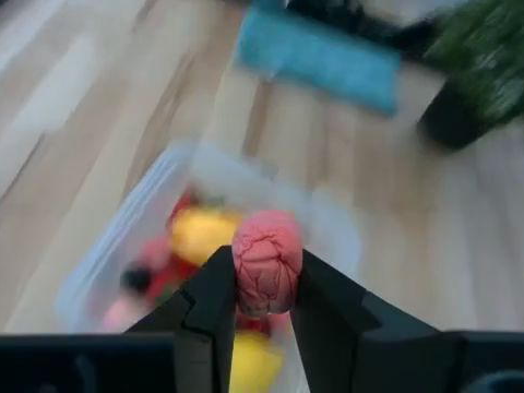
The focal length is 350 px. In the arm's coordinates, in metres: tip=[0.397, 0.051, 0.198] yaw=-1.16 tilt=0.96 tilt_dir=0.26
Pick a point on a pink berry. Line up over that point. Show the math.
Pink berry: at (268, 259)
Going straight down, the gripper lands at: (260, 261)
Offset right in the image ≈ -0.005 m (measured parallel to the ground, though from here the point appears right of the landing spot)
Offset up in the image ≈ -0.008 m
Image right, in the arm's axes = (cos(yaw), sin(yaw)) = (cos(-1.16), sin(-1.16)) = (0.399, -0.917)
Image up, in the arm's axes = (-sin(yaw), cos(yaw)) = (0.917, 0.399)
Move = offset right × image right + offset up × image up = -0.005 × (0.399, -0.917) + (-0.008) × (0.917, 0.399) = (-0.009, 0.001) m
Goal = tip + move = (0.397, 0.051) + (-0.009, 0.001) = (0.388, 0.052) m
Length of the move = √((-0.009)² + 0.001²) = 0.009 m
Lined up before moving (within 0.02 m)? 0.009 < 0.02, so yes
